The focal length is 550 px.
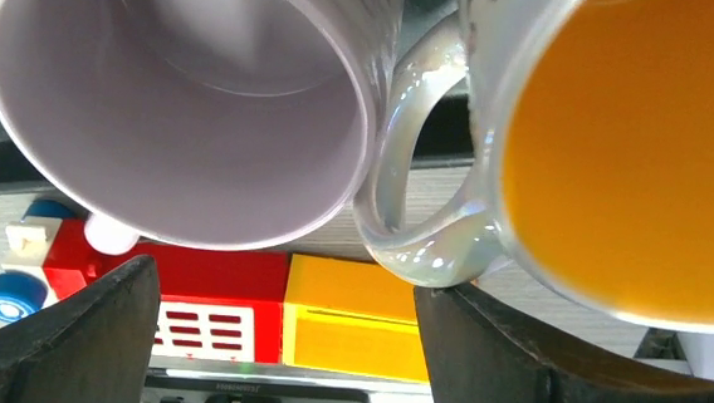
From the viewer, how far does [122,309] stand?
0.11 metres

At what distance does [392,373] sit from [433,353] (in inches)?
7.78

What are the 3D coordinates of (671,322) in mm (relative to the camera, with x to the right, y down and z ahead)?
(54, 21, 99)

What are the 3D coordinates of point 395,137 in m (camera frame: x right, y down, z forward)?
(0.009, -0.015, 0.131)

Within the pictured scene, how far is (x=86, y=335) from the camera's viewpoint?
93 mm

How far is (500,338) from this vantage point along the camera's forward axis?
9.3 centimetres

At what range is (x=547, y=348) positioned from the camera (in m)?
0.09

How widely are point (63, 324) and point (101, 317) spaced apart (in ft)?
0.04

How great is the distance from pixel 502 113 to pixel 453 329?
0.06 metres

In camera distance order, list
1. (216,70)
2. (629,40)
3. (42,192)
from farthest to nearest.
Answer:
(42,192) > (216,70) > (629,40)

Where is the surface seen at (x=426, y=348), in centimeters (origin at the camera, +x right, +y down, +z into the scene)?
(1.7, 3.7, 14.0)

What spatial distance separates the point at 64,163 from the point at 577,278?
122 mm

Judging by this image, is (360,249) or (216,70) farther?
(360,249)

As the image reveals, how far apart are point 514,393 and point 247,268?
209 millimetres

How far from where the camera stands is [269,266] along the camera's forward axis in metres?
0.28

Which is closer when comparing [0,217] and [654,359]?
[0,217]

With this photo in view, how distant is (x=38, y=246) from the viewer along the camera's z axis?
249mm

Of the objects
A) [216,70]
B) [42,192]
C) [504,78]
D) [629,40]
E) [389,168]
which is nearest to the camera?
[504,78]

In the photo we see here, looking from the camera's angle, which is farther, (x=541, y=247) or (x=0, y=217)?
(x=0, y=217)

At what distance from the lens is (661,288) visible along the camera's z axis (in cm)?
10.2

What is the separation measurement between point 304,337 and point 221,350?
5.1cm

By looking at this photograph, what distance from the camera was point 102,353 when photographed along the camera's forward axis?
100 millimetres

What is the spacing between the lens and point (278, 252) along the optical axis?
0.946 ft
